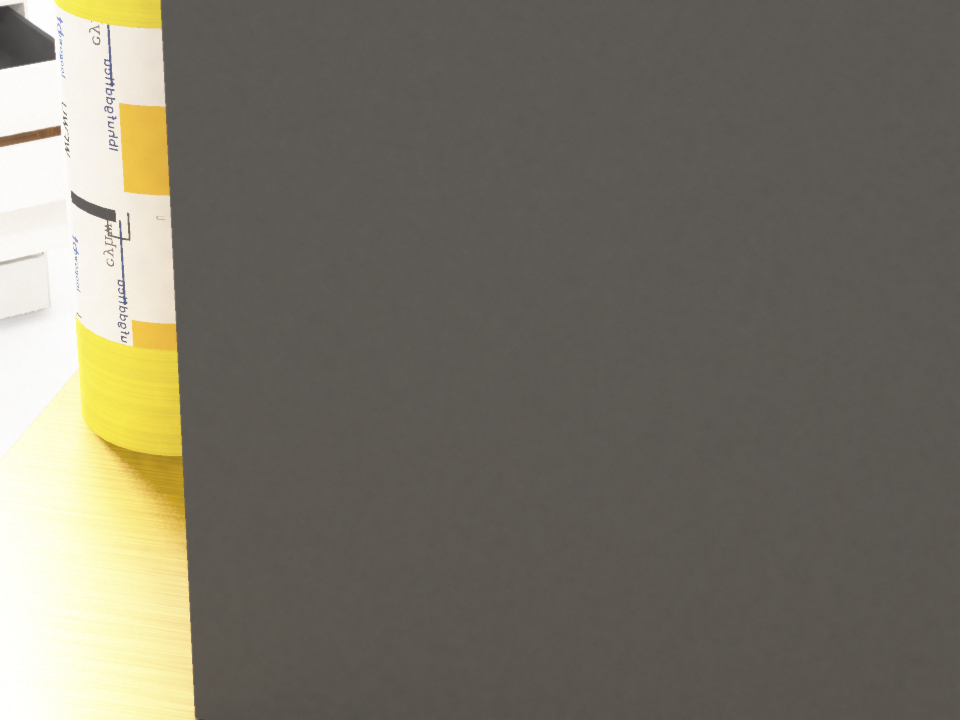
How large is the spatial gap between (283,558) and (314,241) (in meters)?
0.093

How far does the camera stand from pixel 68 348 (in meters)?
2.738

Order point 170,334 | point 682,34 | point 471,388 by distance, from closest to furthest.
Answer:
point 682,34, point 471,388, point 170,334

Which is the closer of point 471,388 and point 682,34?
point 682,34

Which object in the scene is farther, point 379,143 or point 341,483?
point 341,483

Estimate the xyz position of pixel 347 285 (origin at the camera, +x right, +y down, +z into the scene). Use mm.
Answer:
(-32, -18, 524)

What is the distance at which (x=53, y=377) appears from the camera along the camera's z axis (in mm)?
2667

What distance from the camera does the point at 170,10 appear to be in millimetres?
502

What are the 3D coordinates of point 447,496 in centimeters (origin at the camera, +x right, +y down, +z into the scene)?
(-0.8, 3.5, 54.5)

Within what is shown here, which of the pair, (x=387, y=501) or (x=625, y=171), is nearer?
(x=625, y=171)

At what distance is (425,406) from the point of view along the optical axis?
53.5 cm

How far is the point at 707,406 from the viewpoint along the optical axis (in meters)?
0.517

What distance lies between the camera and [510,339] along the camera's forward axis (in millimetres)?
521

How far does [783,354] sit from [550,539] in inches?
3.16

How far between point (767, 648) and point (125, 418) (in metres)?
0.268

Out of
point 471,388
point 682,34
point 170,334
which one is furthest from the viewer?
point 170,334

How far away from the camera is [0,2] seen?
2.634m

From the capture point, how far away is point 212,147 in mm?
516

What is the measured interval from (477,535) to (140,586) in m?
0.149

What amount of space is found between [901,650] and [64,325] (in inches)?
92.69

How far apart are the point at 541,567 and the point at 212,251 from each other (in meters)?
0.115

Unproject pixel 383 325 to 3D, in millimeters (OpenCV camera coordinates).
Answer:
(-24, -8, 527)

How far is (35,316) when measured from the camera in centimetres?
281.9
